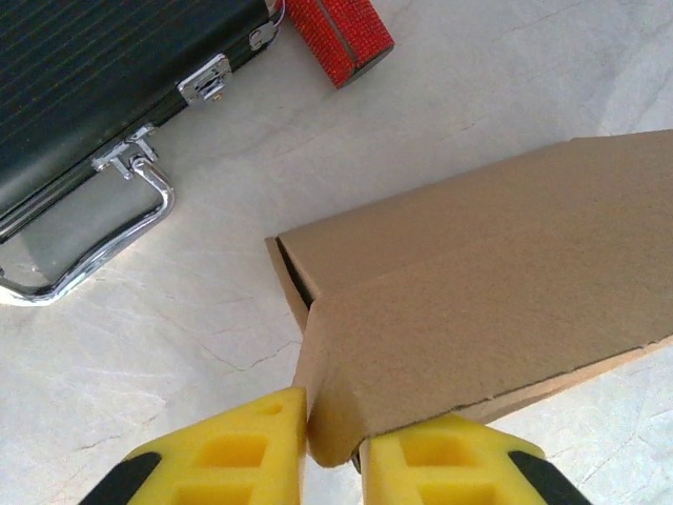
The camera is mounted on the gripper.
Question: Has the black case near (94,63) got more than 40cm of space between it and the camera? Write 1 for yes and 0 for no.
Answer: 0

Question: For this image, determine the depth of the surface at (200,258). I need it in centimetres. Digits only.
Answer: 24.0

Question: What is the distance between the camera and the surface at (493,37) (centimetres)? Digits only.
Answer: 25.4

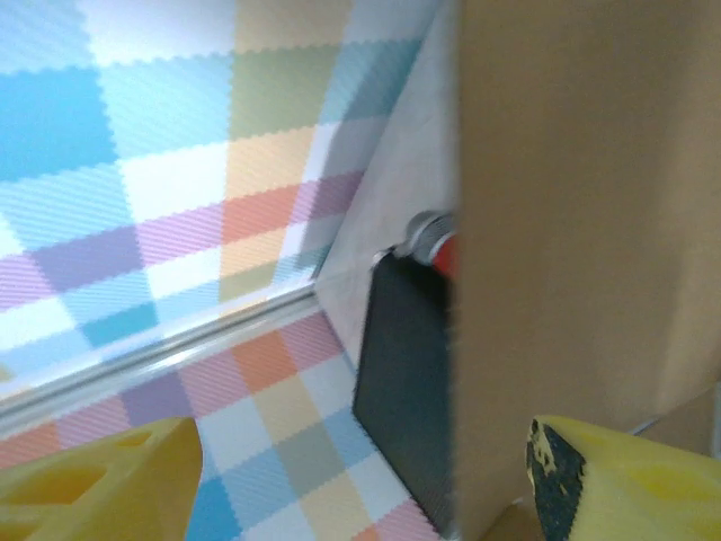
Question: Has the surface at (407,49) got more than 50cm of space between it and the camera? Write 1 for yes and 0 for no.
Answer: 0

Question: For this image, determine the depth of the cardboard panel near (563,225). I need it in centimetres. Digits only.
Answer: 13.8

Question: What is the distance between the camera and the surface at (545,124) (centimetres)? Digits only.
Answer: 12.1

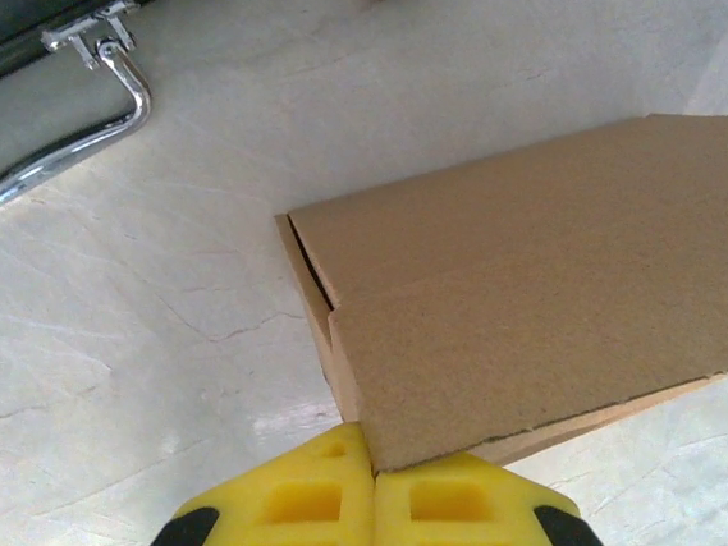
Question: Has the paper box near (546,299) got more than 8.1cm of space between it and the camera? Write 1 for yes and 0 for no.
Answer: 1

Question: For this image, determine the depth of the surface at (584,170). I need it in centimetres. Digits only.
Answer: 19.1

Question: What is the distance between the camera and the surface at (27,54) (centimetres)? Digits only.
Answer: 17.9

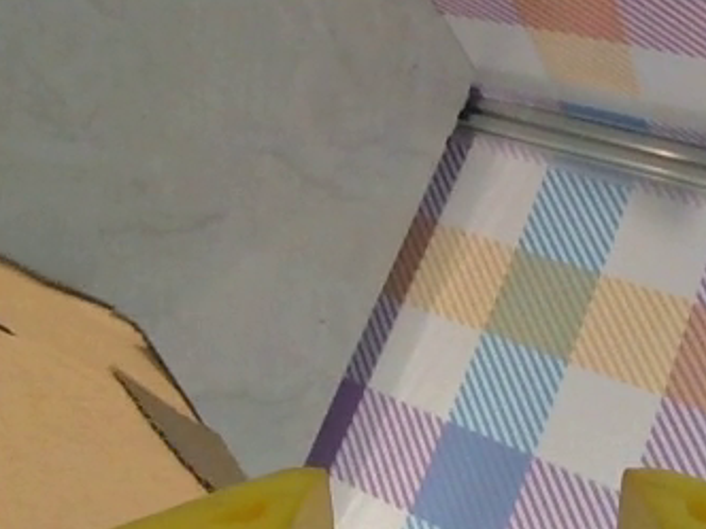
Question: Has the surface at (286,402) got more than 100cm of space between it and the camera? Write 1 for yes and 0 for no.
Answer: 0

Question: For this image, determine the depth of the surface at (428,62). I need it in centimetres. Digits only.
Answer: 70.9

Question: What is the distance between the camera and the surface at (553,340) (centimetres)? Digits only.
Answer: 76.2

